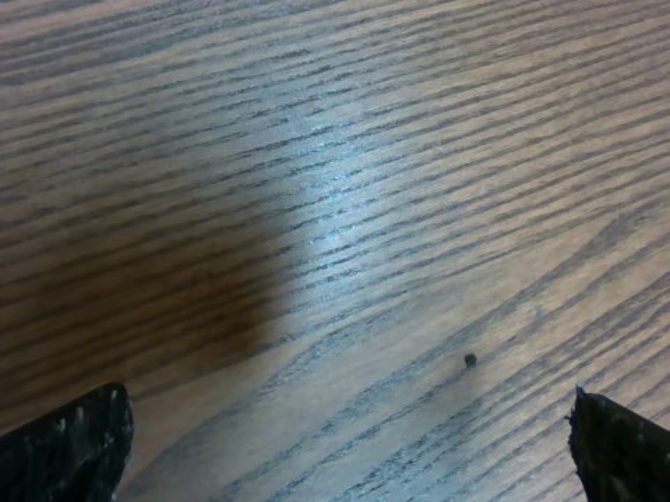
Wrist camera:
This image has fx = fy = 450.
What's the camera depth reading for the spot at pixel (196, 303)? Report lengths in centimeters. 11.7 centimeters
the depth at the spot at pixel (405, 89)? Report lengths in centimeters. 12.5 centimeters
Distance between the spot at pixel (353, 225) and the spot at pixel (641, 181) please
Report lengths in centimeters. 9.6 centimeters
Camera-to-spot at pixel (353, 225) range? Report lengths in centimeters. 12.4 centimeters
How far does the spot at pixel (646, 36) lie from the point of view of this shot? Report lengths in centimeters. 13.8 centimeters
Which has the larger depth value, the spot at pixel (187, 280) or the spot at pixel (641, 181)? the spot at pixel (641, 181)
